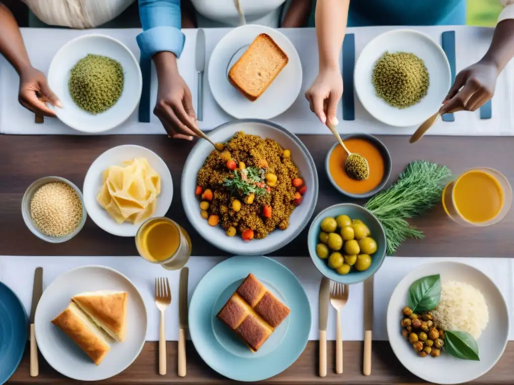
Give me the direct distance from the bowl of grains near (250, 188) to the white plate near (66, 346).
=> around 0.501 meters
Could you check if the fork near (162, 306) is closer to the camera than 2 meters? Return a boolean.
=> true
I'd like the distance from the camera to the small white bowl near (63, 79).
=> around 1.002 meters
